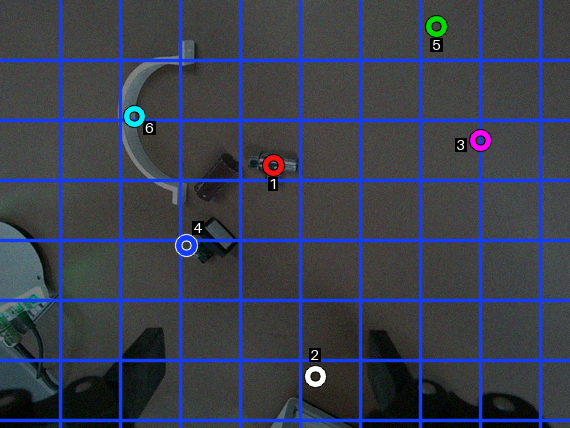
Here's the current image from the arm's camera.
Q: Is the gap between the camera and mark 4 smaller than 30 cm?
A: no
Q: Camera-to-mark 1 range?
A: 40.7 cm
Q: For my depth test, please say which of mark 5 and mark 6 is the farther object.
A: mark 6
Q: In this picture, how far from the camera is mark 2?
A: 52.6 cm
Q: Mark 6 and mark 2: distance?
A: 45.5 cm
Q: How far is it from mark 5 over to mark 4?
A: 40.8 cm
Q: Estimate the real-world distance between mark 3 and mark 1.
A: 22.4 cm
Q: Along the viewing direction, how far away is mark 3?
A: 36.0 cm
